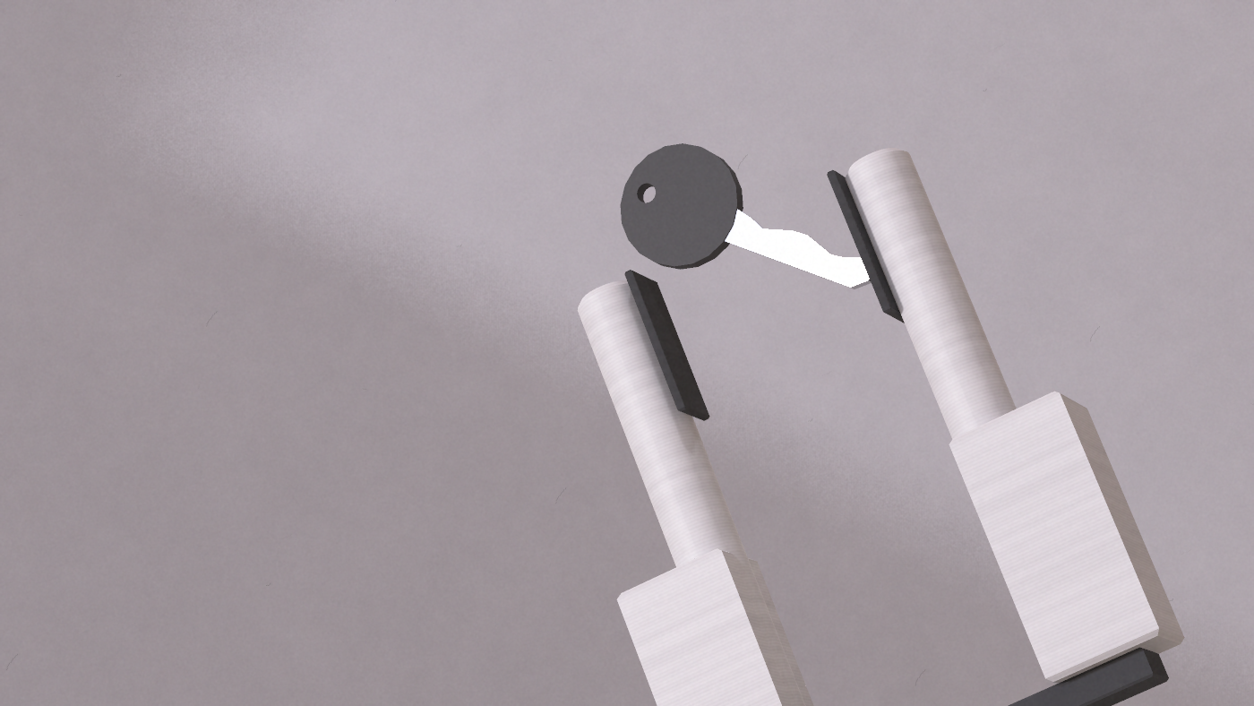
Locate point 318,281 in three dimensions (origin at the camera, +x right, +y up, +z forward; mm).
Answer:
(-148, 34, 1800)

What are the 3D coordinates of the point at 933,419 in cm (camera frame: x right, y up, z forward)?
(14.5, -3.2, 178.1)

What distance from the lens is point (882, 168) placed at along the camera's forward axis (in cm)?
73.3

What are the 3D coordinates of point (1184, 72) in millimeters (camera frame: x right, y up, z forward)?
(272, 137, 1833)

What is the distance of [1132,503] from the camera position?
5.803ft

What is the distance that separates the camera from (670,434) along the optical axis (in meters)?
0.741

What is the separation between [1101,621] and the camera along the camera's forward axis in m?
0.700

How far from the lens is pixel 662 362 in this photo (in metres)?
0.743

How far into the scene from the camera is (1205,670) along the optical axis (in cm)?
174.5

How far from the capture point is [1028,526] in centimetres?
70.7

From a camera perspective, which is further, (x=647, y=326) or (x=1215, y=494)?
(x=1215, y=494)

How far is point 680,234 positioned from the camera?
2.466ft

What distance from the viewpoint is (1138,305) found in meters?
1.798

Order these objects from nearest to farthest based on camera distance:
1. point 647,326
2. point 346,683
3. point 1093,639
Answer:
point 1093,639, point 647,326, point 346,683

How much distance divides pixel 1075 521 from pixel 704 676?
0.079 meters

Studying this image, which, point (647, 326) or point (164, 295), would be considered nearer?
point (647, 326)

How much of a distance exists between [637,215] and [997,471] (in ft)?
0.313

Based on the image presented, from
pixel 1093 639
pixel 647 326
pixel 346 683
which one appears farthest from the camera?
pixel 346 683

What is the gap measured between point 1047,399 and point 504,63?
1.142 metres

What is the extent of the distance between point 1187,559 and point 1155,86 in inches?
9.32

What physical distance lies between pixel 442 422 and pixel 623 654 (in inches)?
5.56

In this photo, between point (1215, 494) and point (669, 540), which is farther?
point (1215, 494)

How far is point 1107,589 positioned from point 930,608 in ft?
3.469
